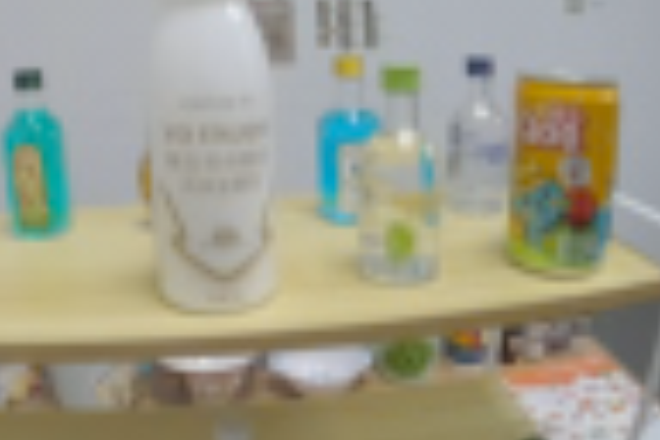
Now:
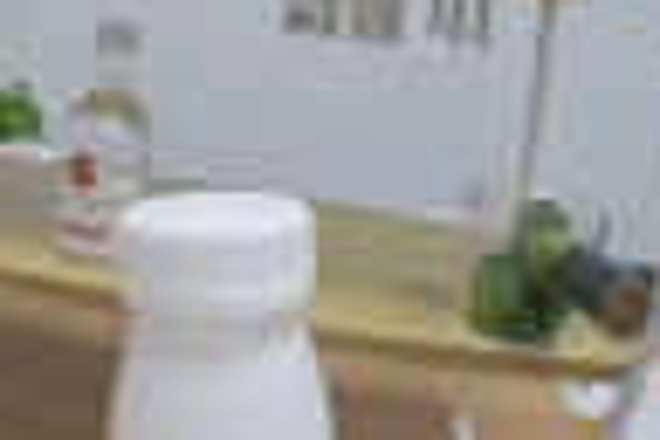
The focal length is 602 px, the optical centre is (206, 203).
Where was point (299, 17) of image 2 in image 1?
hidden
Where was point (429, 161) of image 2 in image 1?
hidden
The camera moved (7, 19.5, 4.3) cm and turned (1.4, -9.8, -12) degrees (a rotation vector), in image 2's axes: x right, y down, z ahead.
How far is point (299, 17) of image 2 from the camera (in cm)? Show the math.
In image 1: hidden, so can't triangulate
Depth ≈ 193.4 cm
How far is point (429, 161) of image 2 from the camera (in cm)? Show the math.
In image 1: hidden, so can't triangulate
Depth ≈ 195.8 cm
